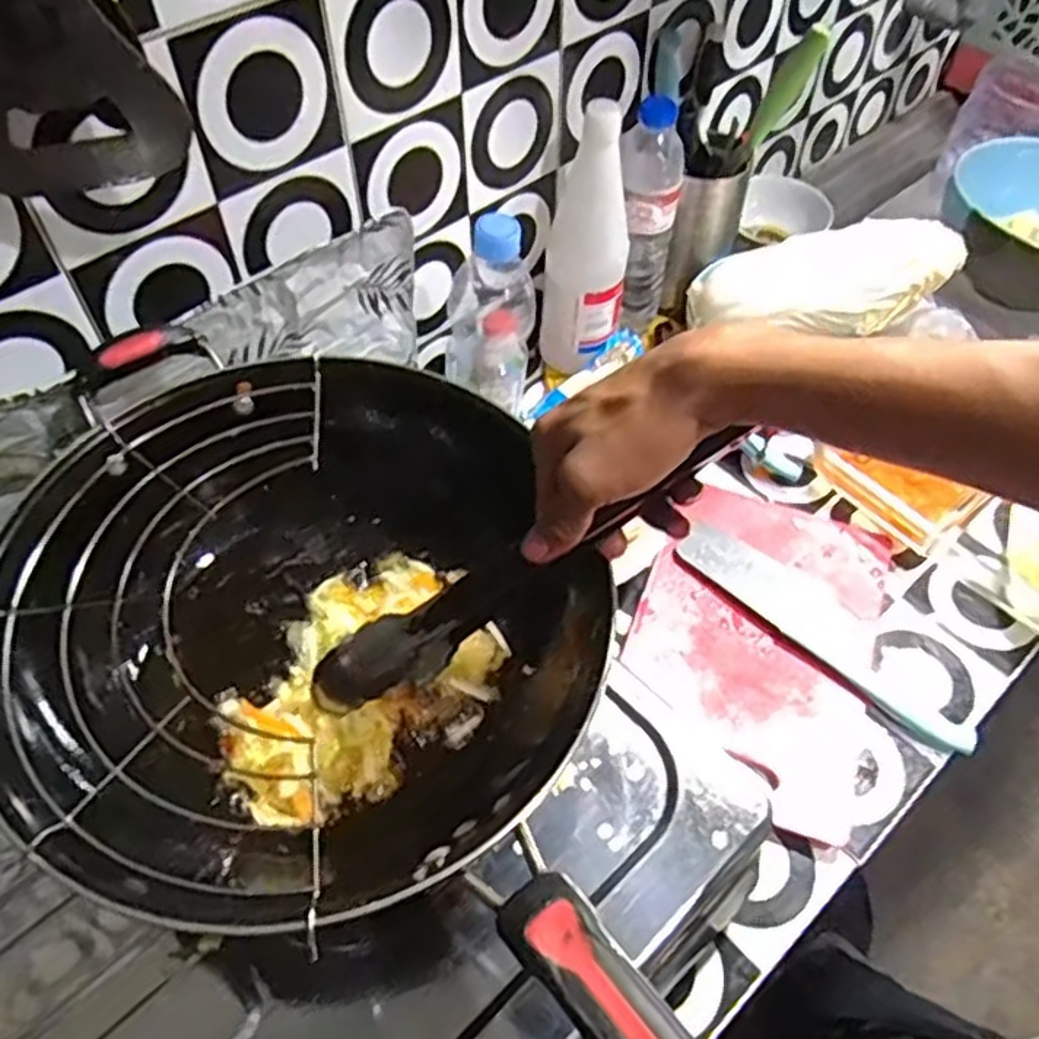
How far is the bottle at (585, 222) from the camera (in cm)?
73.4
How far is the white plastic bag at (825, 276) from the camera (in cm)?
74.6
